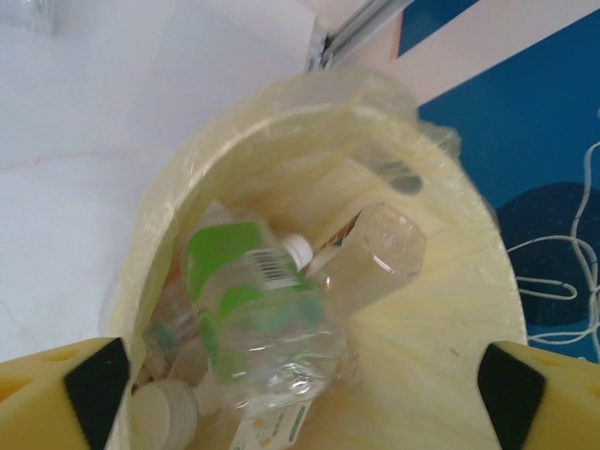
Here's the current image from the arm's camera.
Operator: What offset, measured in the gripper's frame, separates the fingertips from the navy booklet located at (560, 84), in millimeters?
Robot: I don't see the navy booklet anywhere in the frame.
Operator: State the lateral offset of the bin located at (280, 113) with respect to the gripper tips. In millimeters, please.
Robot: Looks like 11 mm to the left.
